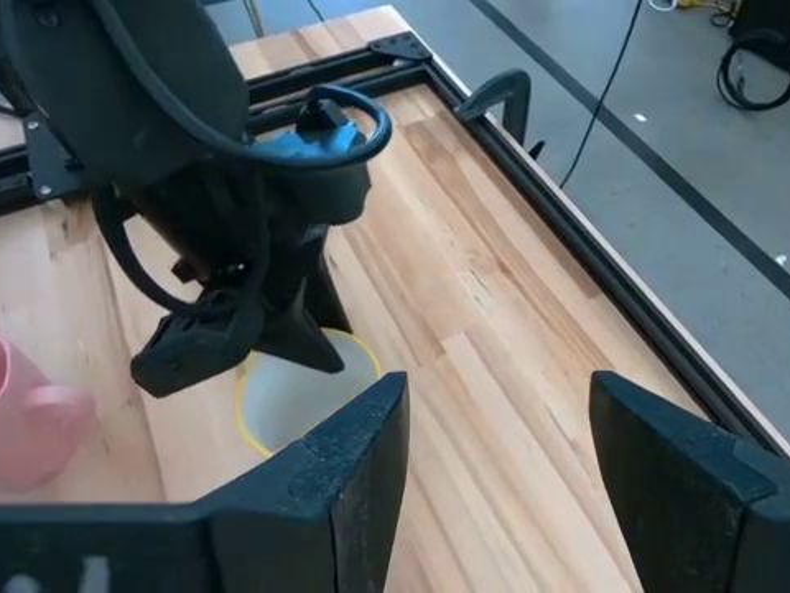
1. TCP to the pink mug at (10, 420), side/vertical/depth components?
281 mm to the left, 126 mm down, 179 mm forward
